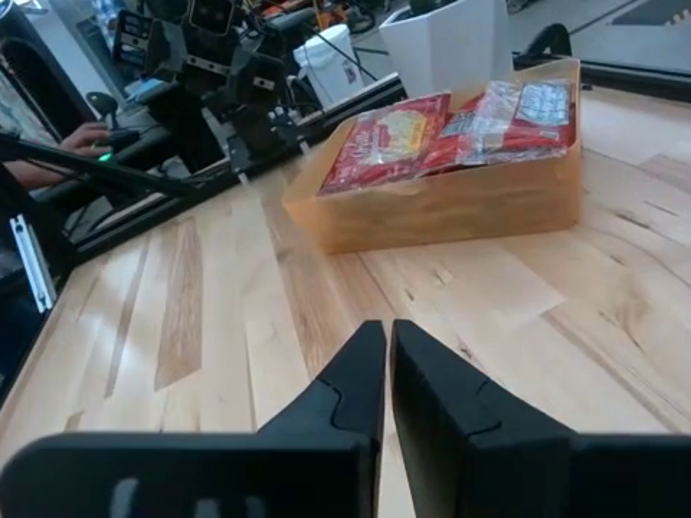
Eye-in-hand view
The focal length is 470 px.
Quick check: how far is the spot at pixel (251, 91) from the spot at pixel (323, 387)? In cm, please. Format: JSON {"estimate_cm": 55.7}
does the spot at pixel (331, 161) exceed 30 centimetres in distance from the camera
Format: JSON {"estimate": true}
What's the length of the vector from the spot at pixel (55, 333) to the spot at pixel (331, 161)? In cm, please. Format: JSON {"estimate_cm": 40.6}
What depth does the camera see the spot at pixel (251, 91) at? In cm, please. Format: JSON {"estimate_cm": 57.0}
